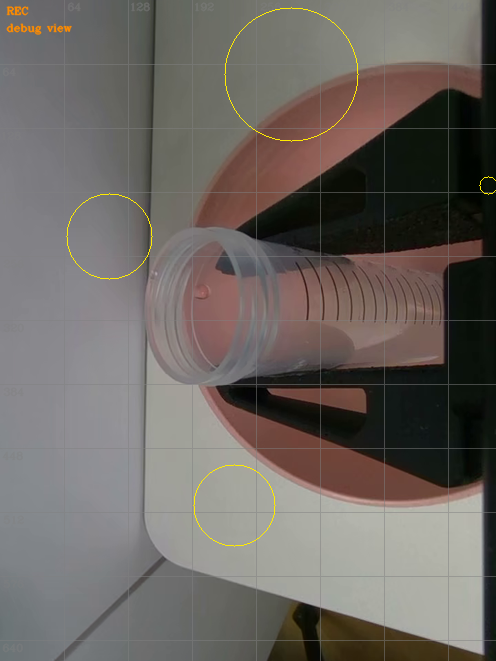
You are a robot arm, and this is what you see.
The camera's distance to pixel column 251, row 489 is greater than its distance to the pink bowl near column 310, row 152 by 0.078 m.
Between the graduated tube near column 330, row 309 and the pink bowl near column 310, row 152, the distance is 0.099 m.
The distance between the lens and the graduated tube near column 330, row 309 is 0.106 m.
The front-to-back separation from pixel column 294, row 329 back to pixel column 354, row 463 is 0.073 m.
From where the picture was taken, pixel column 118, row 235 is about 0.246 m away.
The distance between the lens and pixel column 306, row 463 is 0.173 m.
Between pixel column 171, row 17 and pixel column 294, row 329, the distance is 0.247 m.
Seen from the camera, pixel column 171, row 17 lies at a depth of 0.262 m.
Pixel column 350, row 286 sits 0.111 m from the camera.
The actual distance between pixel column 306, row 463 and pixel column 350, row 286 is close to 0.089 m.
